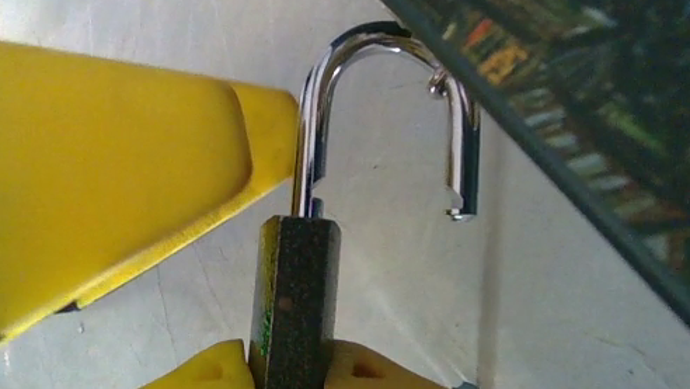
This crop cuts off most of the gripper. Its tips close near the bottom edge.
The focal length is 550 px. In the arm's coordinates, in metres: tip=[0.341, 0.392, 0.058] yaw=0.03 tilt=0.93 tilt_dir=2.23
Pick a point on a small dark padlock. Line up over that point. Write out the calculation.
Small dark padlock: pixel (293, 318)
Where the gripper would land: (408, 360)
Offset right in the image: about 0.013 m (measured in the arm's xy plane; from this camera angle, the point appears left of the landing spot)
Offset up in the image: about 0.011 m
Image right, in the arm's axes = (cos(yaw), sin(yaw)) = (cos(0.03), sin(0.03)) = (1.000, 0.030)
Image up, in the arm's axes = (-sin(yaw), cos(yaw)) = (-0.030, 1.000)
Move = offset right * image right + offset up * image up = 0.013 * (1.000, 0.030) + 0.011 * (-0.030, 1.000) = (0.013, 0.011) m
Goal = tip + move = (0.341, 0.392) + (0.013, 0.011) = (0.354, 0.403) m
Length of the move = sqrt(0.013^2 + 0.011^2) = 0.017 m
Lined up before moving (within 0.02 m)? 0.017 < 0.02, so yes
